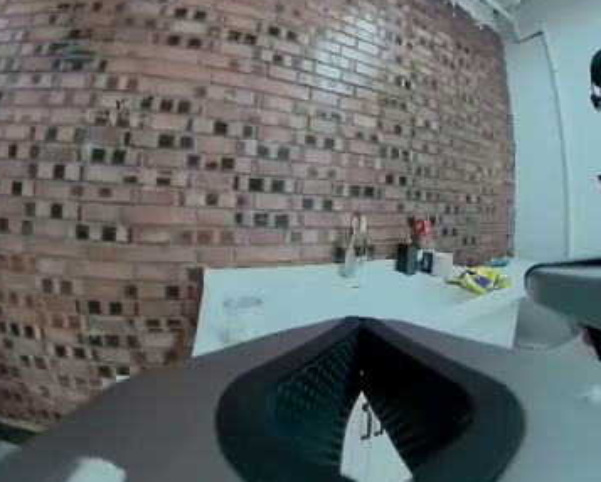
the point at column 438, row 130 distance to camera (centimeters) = 108
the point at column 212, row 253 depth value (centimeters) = 87
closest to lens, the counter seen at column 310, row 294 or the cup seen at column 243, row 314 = cup
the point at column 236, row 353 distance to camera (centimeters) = 8
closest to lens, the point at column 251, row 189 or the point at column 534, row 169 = point at column 251, row 189
